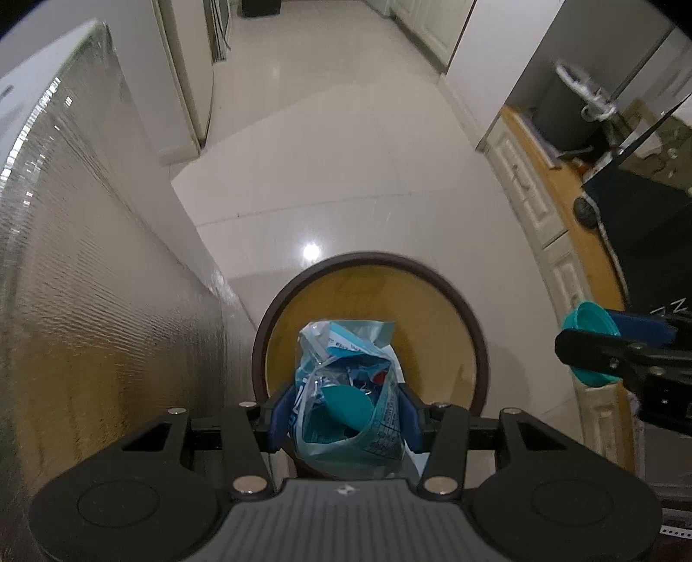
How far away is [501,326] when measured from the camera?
2.943 ft

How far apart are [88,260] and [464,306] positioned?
347 millimetres

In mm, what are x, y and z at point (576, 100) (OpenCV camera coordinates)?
(693, -646, 609)

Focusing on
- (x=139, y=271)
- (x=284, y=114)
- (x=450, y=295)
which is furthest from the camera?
(x=284, y=114)

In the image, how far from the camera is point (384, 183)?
989 millimetres

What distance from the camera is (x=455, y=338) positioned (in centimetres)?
36.5

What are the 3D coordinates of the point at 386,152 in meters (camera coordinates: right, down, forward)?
(0.146, -0.576, 1.029)

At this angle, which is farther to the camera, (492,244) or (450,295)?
(492,244)

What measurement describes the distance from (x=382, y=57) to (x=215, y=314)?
1569mm

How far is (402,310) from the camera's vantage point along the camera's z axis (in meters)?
0.43

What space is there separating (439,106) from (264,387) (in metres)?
1.39

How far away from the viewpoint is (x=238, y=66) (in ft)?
3.67

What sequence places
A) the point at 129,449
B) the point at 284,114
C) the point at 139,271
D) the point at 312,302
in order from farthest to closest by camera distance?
the point at 284,114 > the point at 312,302 > the point at 139,271 > the point at 129,449

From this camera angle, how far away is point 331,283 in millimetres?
373

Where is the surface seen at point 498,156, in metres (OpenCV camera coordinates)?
(0.572, -0.596, 1.002)

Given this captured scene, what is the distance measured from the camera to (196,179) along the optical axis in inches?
36.32

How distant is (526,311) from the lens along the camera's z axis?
921 mm

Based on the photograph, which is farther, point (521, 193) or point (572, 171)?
point (521, 193)

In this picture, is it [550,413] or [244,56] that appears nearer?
[550,413]

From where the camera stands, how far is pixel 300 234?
0.91 meters

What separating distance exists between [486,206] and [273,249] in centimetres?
73.9

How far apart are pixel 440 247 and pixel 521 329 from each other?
1.193 feet

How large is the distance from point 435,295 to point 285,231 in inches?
25.52
